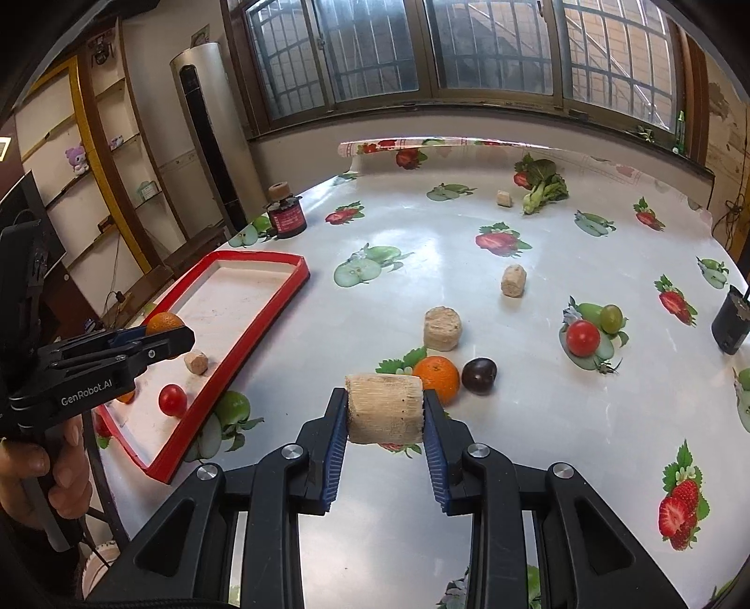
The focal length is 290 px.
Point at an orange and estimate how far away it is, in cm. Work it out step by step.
Pixel: (438, 375)
Edge pixels: (421, 359), (456, 394)
Span in the image = sqrt((456 - 421)**2 + (394 - 359)**2) = 49 px
Real span ~ 3.5 cm
Depth = focal length * real span / span in the image = 290 * 3.5 / 49 = 20.7 cm
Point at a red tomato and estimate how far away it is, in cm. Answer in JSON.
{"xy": [581, 337], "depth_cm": 19.8}
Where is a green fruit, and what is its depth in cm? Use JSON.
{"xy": [610, 315], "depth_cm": 20.9}
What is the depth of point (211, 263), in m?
0.400
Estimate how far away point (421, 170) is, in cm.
56.0
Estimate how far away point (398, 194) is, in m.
0.504
